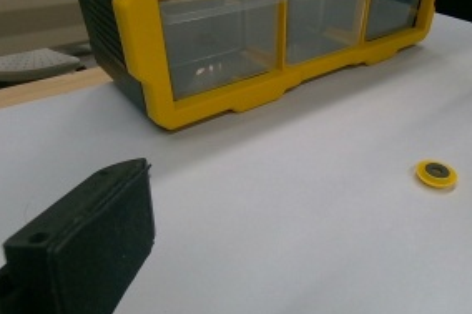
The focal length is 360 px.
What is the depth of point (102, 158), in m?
0.28
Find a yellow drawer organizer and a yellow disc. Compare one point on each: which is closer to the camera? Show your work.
Yellow drawer organizer: pixel (218, 25), depth: about 29.4 cm
Yellow disc: pixel (436, 173), depth: about 26.5 cm
Compare the depths: 26.5 < 29.4
Closer to the camera: yellow disc
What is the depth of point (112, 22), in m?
0.28
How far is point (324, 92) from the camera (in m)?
0.38
